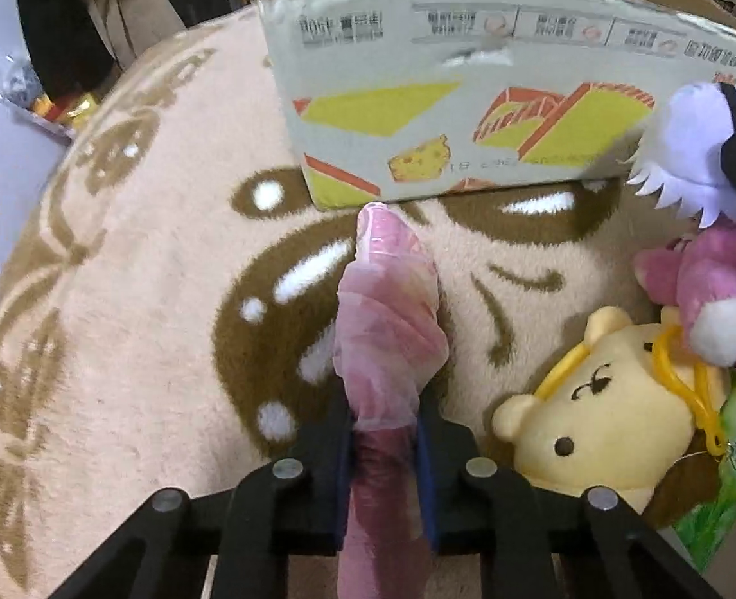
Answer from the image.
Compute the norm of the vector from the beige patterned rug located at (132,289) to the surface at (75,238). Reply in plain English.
It's about 10.0 centimetres.
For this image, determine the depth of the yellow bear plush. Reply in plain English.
Approximately 10.3 centimetres.
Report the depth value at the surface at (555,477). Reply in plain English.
It's about 10.6 centimetres away.
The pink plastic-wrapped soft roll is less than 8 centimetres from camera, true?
No
